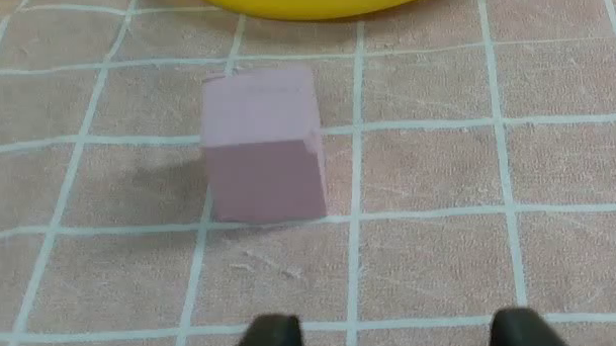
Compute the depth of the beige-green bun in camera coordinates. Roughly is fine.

Beige-green bun not visible

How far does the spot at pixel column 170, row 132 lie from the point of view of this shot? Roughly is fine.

About 329mm

